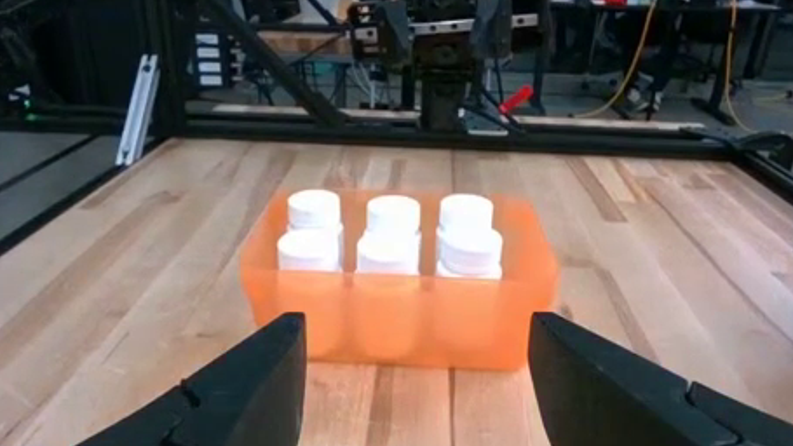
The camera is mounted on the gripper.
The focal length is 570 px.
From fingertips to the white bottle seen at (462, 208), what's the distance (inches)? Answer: ~10.0 in
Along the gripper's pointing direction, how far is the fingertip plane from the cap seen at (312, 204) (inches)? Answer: ~9.3 in
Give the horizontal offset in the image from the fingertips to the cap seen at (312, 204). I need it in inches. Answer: 2.0 in left
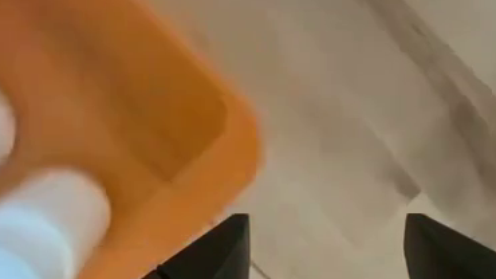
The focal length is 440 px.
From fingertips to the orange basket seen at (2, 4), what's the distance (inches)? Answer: ~6.6 in
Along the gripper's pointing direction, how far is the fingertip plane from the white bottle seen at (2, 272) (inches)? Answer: ~0.5 in
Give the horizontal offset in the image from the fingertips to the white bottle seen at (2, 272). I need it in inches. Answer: 3.9 in left
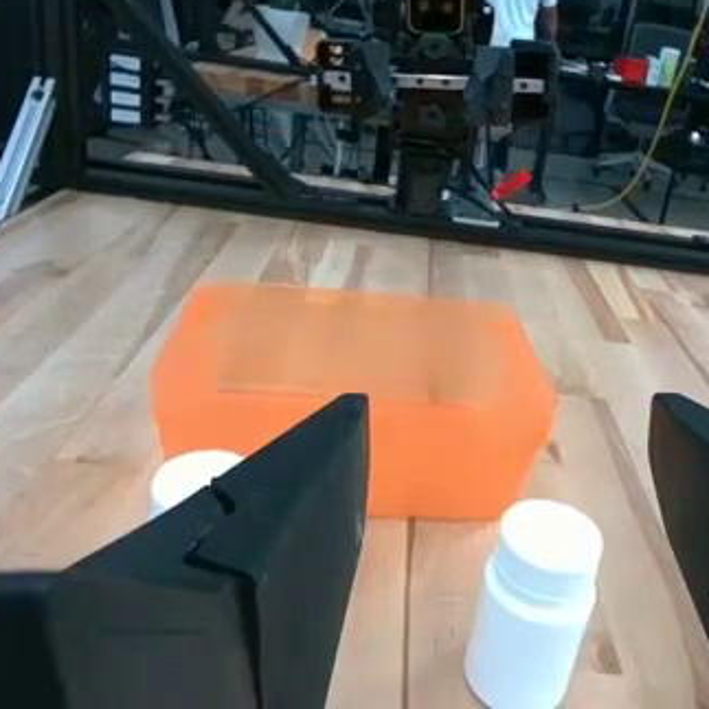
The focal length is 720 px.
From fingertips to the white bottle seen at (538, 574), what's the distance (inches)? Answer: ~5.5 in
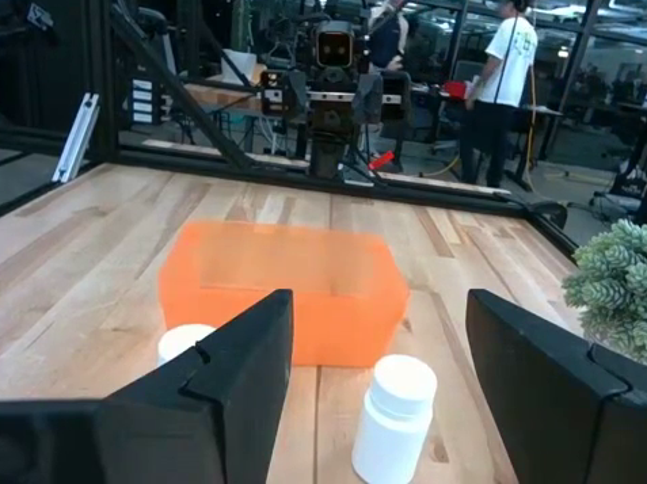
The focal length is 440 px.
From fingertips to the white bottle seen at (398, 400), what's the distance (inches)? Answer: ~5.5 in
